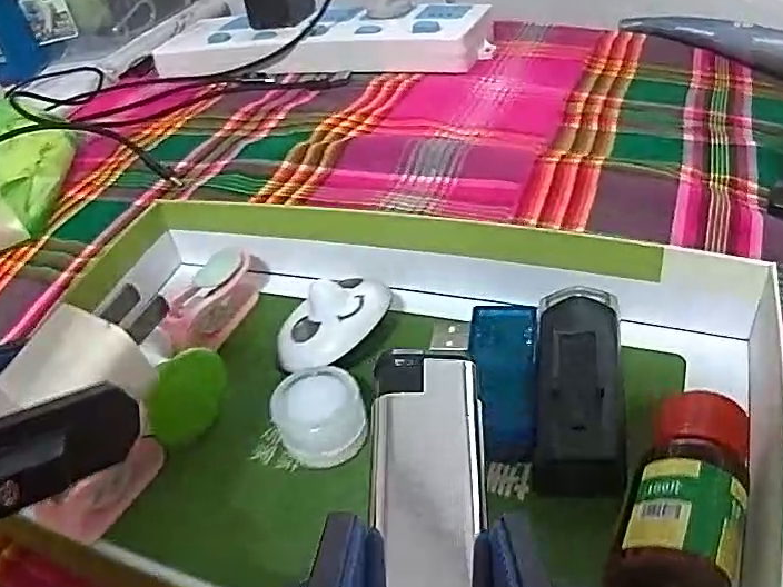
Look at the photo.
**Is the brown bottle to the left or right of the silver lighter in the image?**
right

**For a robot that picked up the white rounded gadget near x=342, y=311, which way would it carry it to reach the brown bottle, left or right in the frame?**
right

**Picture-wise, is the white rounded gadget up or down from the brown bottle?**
up

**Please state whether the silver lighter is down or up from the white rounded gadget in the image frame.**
down

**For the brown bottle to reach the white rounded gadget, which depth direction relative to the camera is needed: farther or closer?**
farther

